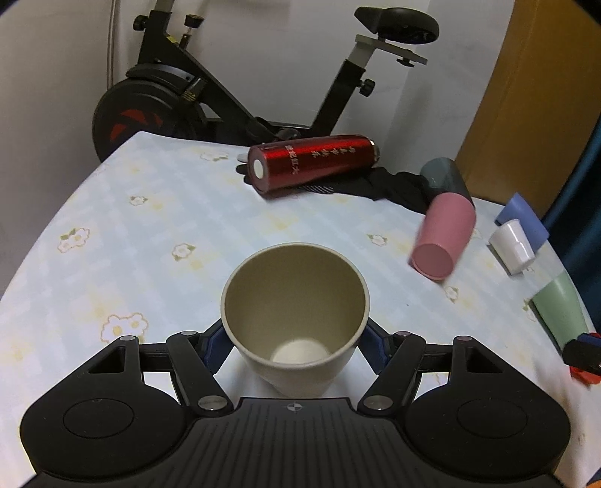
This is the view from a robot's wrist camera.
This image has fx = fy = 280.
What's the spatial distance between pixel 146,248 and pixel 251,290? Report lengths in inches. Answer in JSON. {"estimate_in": 6.6}
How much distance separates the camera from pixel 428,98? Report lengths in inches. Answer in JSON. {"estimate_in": 26.3}
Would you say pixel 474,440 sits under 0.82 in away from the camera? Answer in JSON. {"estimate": false}
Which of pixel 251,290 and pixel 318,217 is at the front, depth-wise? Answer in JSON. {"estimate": "pixel 251,290"}
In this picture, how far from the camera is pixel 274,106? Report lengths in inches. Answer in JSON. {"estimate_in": 37.0}
